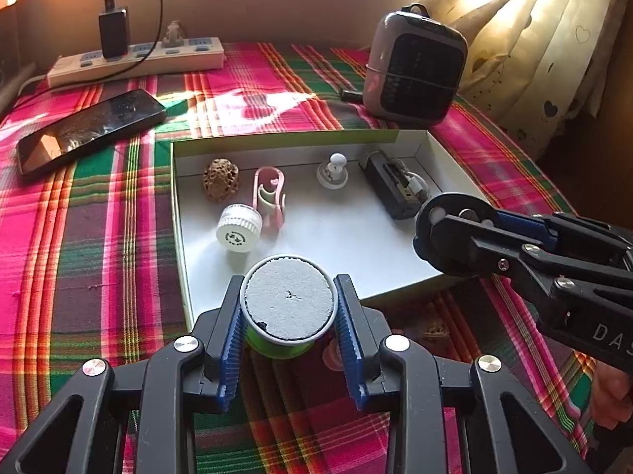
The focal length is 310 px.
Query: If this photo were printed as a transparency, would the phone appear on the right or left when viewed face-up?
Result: left
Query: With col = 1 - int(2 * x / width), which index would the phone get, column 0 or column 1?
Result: column 1
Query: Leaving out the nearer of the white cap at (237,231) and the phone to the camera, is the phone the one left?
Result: yes
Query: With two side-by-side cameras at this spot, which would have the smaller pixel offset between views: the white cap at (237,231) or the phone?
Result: the phone
